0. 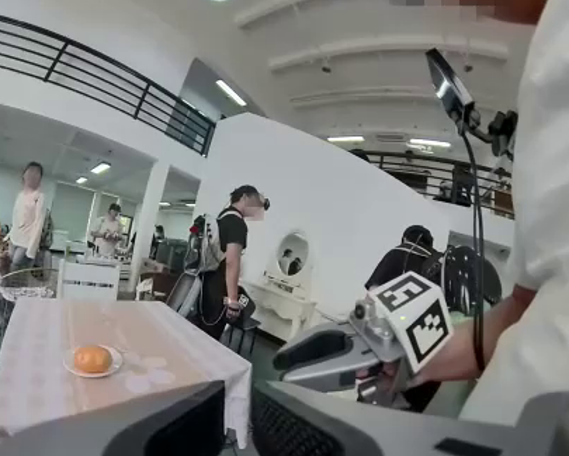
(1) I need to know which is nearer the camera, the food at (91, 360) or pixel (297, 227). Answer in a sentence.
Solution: Of the food at (91, 360) and pixel (297, 227), the camera is closer to the food at (91, 360).
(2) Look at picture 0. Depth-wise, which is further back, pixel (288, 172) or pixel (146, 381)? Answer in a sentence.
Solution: Between pixel (288, 172) and pixel (146, 381), the one lying at greater depth is pixel (288, 172).
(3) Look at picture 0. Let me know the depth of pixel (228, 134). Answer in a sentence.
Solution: Seen from the camera, pixel (228, 134) lies at a depth of 3.98 m.
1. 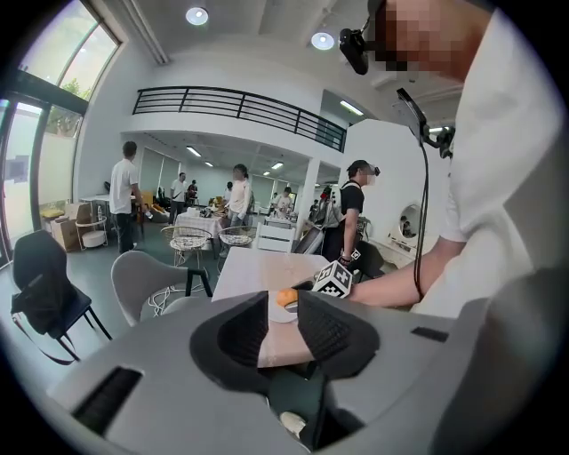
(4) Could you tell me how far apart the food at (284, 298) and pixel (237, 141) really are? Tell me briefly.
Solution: From the food at (284, 298) to pixel (237, 141) it is 4.01 m.
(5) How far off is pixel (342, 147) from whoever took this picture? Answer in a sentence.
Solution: From the viewpoint of this photo, pixel (342, 147) is 3.55 m away.
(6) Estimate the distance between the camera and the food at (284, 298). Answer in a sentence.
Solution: From where the picture was taken, the food at (284, 298) is about 0.37 m away.
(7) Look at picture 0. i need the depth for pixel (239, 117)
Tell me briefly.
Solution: Looking through the camera, pixel (239, 117) is about 3.96 m away.
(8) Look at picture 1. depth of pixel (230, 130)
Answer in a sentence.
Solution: The estimated depth of pixel (230, 130) from the camera is 2.61 m.
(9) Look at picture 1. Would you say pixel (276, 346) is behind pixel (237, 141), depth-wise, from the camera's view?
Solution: no
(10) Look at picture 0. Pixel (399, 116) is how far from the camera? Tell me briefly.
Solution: Pixel (399, 116) has a depth from the camera of 5.84 m.
